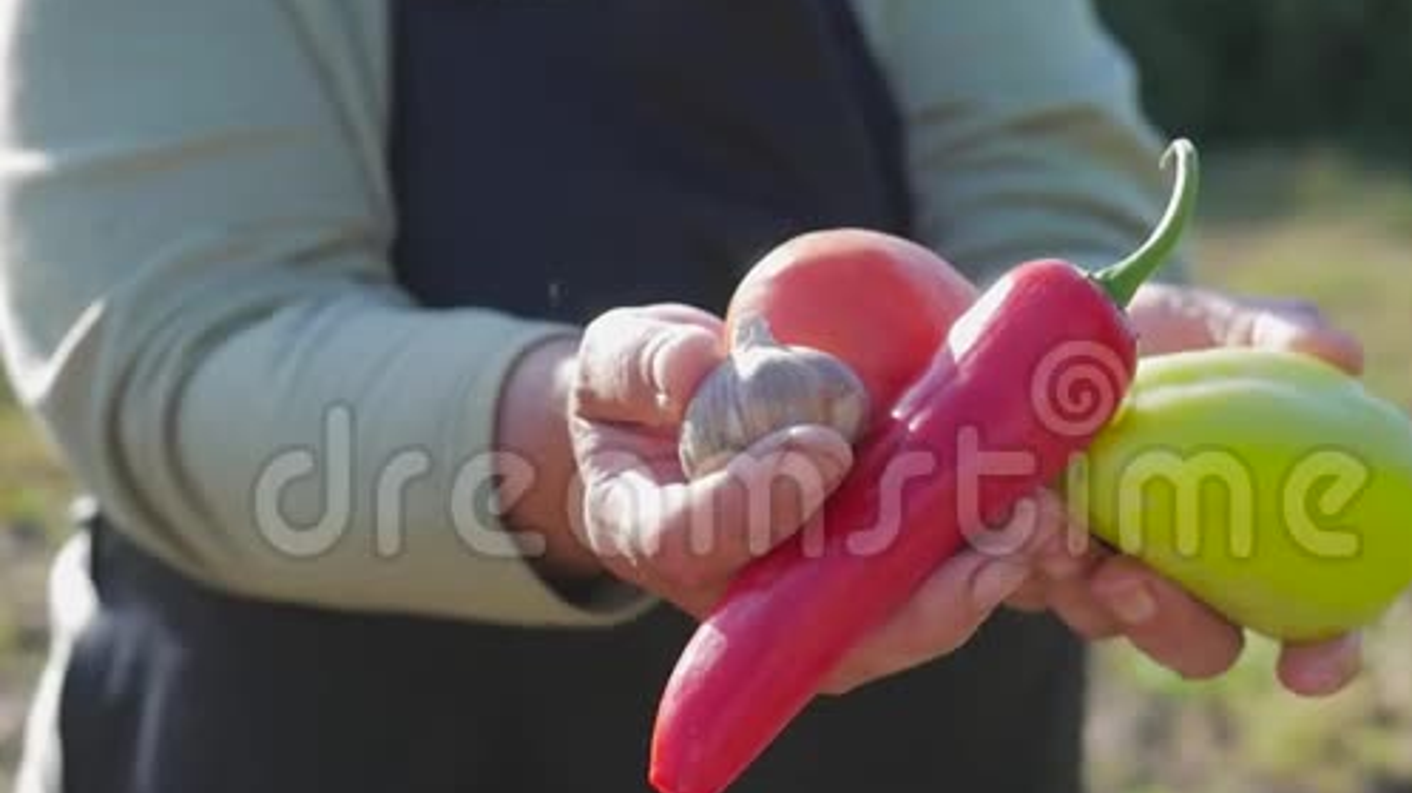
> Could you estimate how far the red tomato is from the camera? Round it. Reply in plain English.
The camera depth at the red tomato is 0.96 m.
